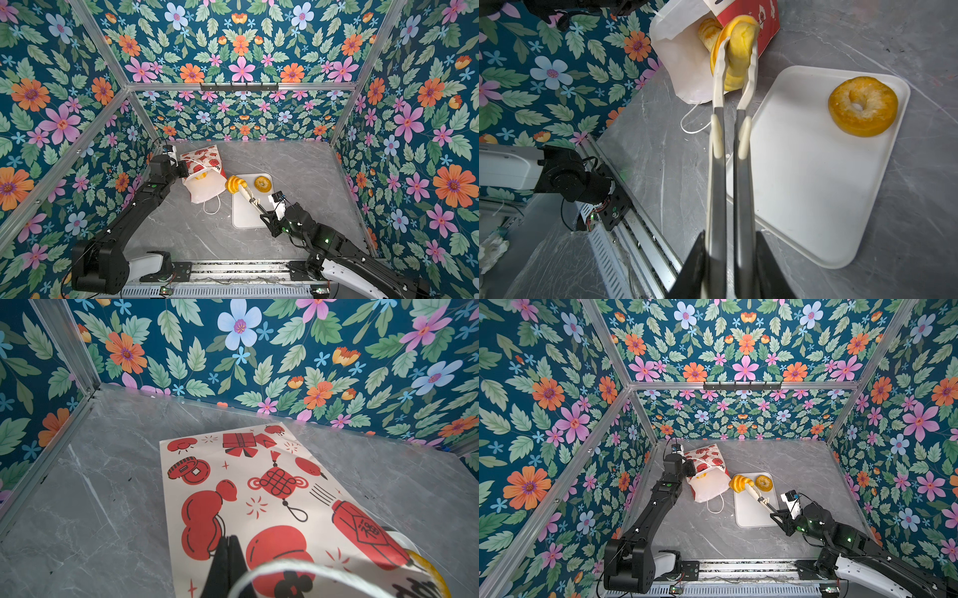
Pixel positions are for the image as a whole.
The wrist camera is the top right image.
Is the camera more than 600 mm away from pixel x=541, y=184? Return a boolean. false
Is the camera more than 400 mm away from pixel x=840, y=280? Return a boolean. false
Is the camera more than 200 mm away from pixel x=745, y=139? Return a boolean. false
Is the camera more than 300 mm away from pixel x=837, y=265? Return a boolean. false
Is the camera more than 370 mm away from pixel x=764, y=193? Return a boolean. false
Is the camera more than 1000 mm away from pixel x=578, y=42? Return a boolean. false
